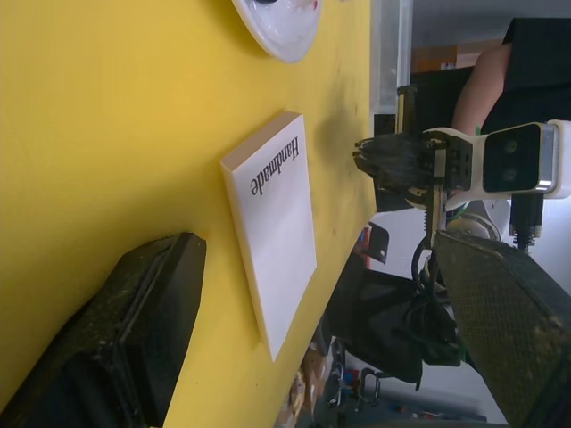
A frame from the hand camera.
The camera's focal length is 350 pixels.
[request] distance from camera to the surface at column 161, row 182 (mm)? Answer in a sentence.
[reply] It's 84 millimetres away.
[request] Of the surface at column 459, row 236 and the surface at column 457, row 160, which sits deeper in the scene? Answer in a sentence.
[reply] The surface at column 457, row 160 is the farther one.
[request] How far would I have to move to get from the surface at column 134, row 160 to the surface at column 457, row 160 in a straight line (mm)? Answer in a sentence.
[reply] They're about 217 millimetres apart.
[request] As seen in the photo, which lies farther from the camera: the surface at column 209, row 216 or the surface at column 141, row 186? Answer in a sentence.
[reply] I think the surface at column 209, row 216.
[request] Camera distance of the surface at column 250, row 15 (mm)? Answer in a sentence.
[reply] The camera is 94 millimetres from the surface at column 250, row 15.
